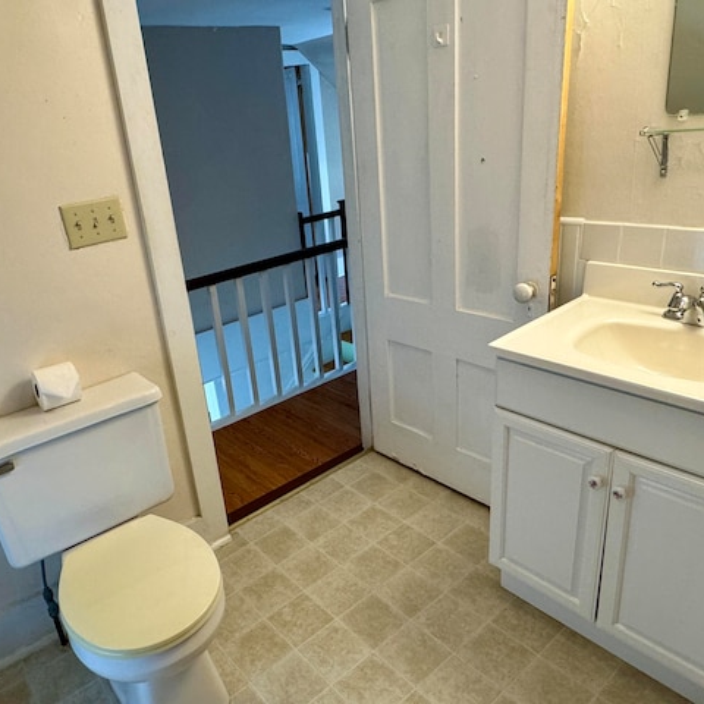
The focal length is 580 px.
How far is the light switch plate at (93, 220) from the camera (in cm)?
161.0
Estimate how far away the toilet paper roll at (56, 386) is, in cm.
155.3
